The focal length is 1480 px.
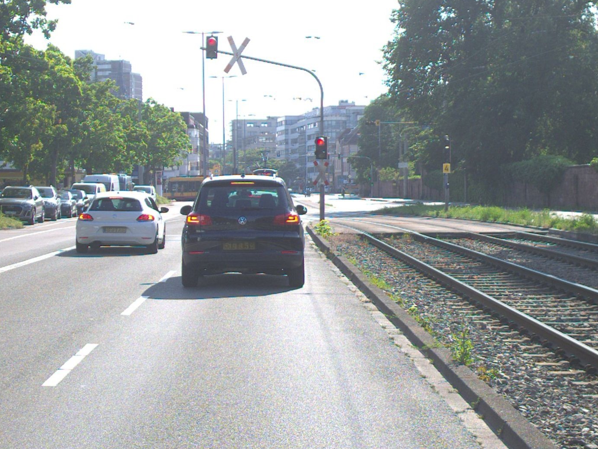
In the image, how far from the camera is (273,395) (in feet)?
34.3

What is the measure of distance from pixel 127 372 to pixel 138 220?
2068 cm

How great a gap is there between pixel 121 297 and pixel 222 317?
290 centimetres

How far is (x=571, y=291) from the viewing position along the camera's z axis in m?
21.0

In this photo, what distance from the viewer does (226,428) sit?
29.4 ft

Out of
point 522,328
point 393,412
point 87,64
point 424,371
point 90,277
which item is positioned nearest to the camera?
point 393,412

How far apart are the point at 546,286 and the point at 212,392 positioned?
1250cm

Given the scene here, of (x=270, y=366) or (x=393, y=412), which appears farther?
(x=270, y=366)

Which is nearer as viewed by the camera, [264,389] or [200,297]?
[264,389]

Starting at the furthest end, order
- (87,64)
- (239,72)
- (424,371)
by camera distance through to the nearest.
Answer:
(87,64), (239,72), (424,371)

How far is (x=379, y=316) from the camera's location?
1690 centimetres

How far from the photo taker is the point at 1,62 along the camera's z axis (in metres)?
59.7

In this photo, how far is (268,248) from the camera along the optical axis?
21049mm

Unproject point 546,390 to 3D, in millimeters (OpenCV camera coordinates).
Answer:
(1768, 1178, 10636)

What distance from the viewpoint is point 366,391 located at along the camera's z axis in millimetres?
10580

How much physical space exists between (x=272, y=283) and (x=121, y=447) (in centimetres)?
1410

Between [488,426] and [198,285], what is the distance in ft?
41.6

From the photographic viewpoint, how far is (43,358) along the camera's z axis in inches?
494

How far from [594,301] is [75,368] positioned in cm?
940

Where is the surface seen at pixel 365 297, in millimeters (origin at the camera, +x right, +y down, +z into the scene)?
(878, 966, 19706)

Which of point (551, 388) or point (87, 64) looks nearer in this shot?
point (551, 388)

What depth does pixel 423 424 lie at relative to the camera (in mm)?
9157

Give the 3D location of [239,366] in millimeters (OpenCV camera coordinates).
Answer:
(-484, 1148, 12027)
